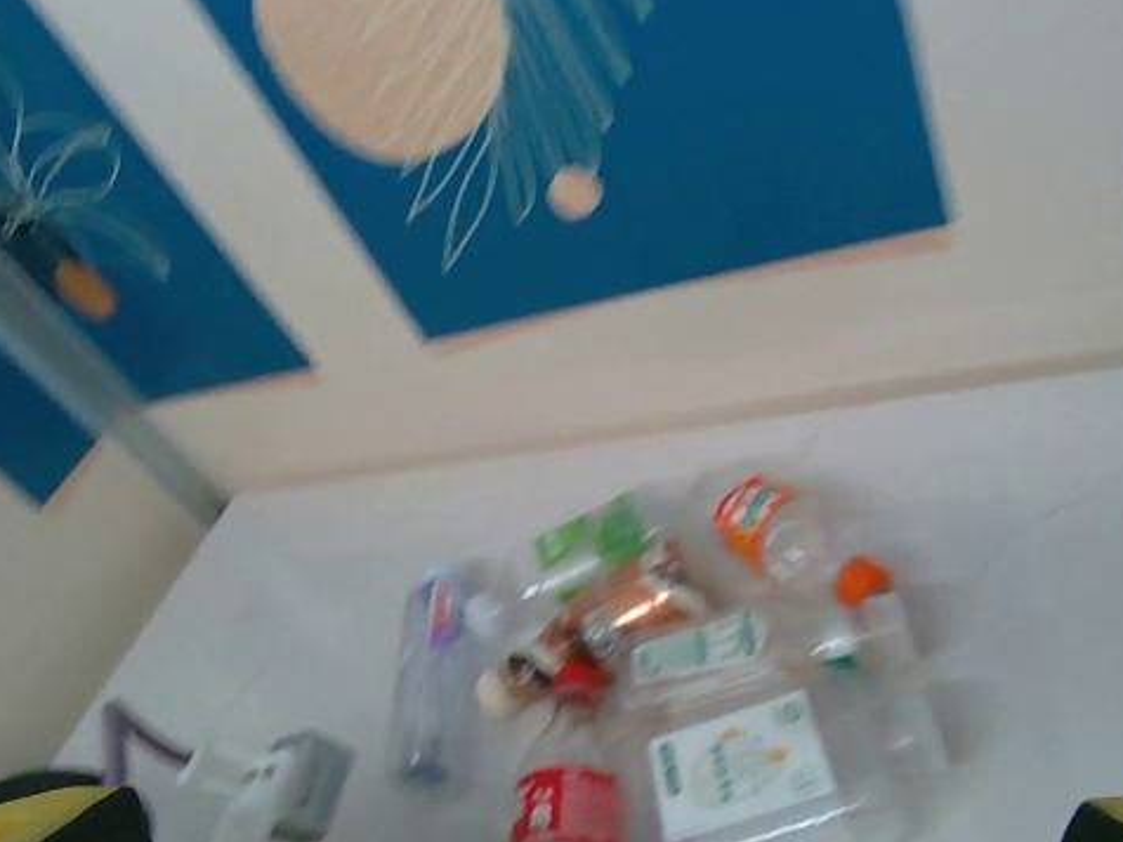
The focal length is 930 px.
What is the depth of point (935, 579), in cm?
54.9
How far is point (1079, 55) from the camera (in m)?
0.477
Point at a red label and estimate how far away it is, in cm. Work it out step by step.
Location: (569, 805)
Endpoints: (518, 810), (622, 812)
Apparent span = sqrt((622 - 518)^2 + (812 - 810)^2) = 104 px
True span ≈ 5.5 cm
Depth = focal length * true span / apparent span = 930 * 5.5 / 104 = 49.2 cm
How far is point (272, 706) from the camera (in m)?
0.736
